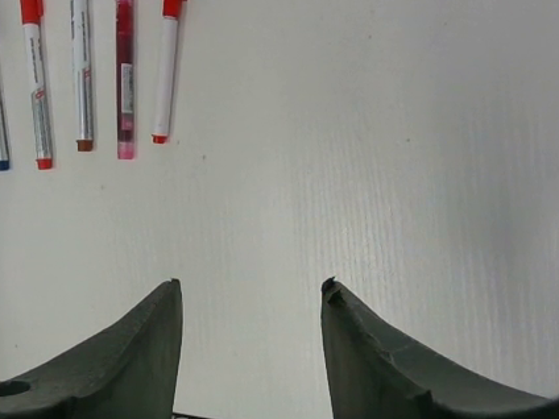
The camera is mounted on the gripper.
1. How much greater is the camera distance to the spot at [336, 37] than to the spot at [558, 24]?
4.3 cm
2. How much greater is the camera distance to the spot at [220, 381] than to the spot at [342, 314]?
19.2 cm
3. What's the as-the-crow-flies distance from the spot at [439, 165] to the spot at [342, 314]?
14.5 cm
4. From where this photo was taken, how far away is the spot at [241, 127]?
28.6 cm
